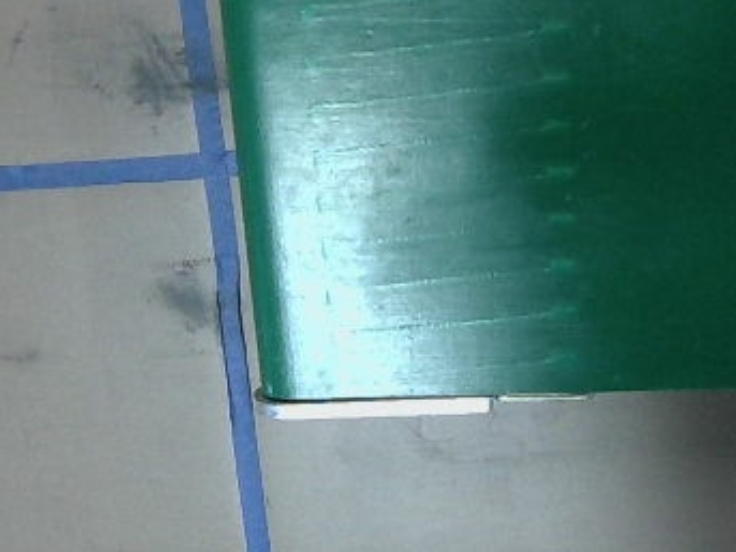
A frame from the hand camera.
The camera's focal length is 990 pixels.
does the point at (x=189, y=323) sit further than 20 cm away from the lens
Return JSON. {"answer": true}
